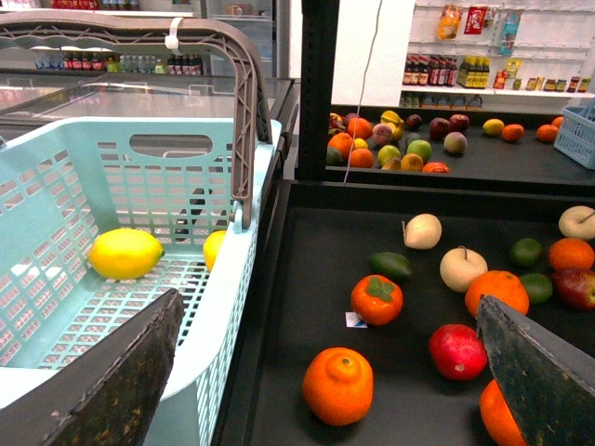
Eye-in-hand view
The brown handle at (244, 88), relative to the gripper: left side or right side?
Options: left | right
left
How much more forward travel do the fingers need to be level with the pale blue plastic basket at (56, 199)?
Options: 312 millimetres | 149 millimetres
312 millimetres
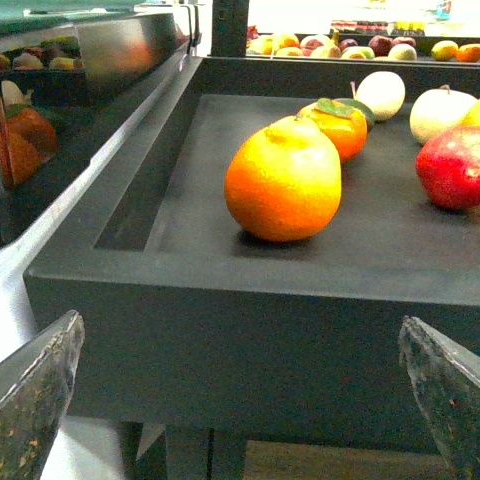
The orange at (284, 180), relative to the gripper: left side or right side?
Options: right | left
right
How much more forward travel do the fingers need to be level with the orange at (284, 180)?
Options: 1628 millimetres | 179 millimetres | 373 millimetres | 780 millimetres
179 millimetres
